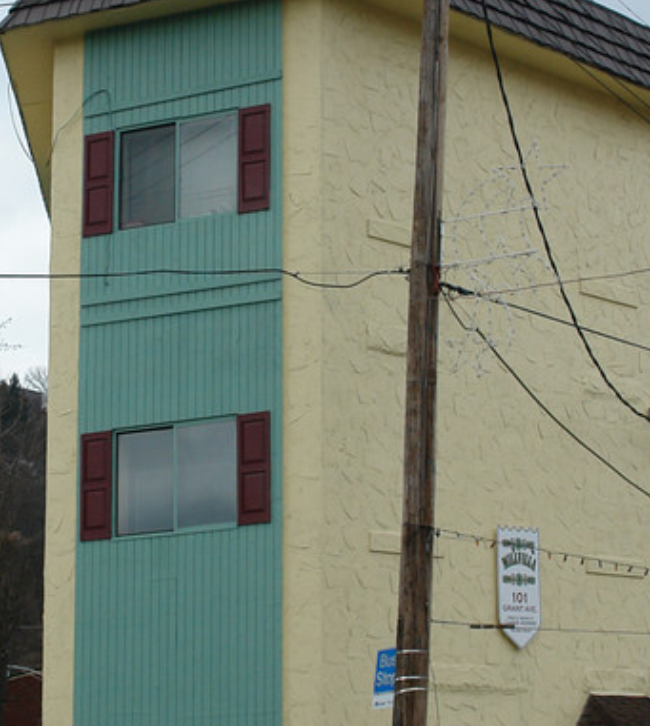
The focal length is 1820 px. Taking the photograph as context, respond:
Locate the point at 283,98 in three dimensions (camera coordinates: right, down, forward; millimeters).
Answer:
(-469, -2968, 20290)

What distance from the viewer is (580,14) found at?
2326cm

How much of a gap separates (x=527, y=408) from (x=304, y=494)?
397cm

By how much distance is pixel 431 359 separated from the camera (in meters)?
16.4

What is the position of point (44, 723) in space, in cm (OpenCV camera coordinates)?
(-312, 400, 2029)

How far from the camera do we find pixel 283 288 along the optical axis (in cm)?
1985

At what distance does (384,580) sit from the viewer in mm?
19815

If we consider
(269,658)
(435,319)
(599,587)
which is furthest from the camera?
(599,587)

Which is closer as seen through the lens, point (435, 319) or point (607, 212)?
point (435, 319)

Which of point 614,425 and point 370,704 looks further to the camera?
point 614,425

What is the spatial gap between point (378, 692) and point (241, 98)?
24.5ft

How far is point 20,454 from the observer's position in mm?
40324

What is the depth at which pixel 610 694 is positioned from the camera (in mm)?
22584

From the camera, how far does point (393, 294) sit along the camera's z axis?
20.5m

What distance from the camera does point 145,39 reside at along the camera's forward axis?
21263 mm

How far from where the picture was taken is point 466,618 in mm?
20711

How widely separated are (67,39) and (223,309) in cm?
414

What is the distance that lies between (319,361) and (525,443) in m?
3.72

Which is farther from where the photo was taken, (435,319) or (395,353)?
(395,353)

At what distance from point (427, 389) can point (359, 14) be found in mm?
6081

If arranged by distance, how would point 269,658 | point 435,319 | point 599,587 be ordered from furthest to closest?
point 599,587, point 269,658, point 435,319

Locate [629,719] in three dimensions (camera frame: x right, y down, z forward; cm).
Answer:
(363, 424, 2189)

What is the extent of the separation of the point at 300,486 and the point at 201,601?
5.55ft
